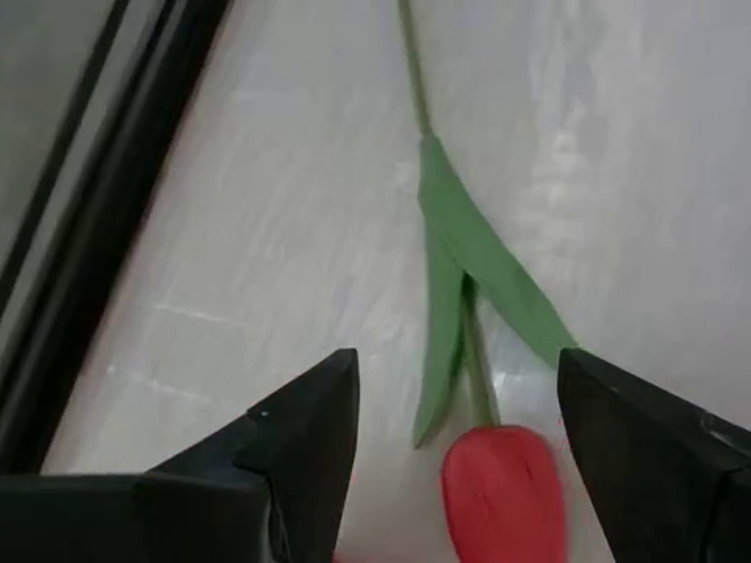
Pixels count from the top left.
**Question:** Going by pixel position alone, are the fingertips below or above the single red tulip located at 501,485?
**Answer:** above

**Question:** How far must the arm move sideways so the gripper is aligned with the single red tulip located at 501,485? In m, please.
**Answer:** right: 0.014 m

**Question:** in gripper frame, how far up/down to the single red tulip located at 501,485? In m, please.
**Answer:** down: 0.043 m

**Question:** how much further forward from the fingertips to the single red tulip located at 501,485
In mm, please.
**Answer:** about 14 mm

